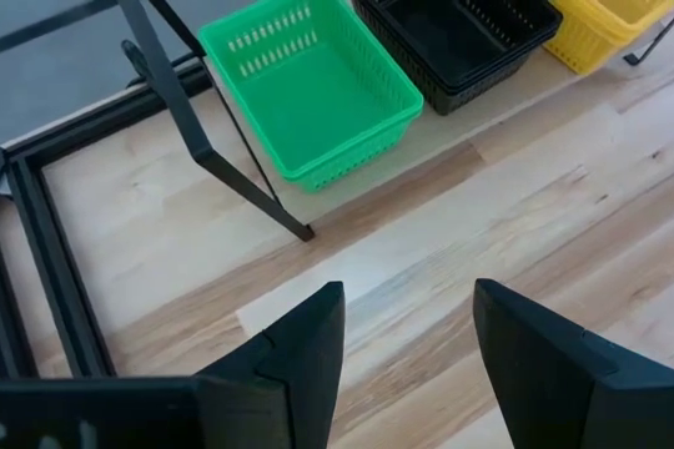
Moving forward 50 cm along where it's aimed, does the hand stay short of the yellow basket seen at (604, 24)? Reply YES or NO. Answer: NO
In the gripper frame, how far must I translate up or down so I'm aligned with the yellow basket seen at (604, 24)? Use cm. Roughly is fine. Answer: up by 10 cm
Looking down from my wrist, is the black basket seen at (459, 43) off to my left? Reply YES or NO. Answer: NO
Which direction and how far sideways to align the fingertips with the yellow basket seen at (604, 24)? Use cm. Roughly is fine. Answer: right by 17 cm
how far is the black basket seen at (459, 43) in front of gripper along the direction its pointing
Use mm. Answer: 322 mm
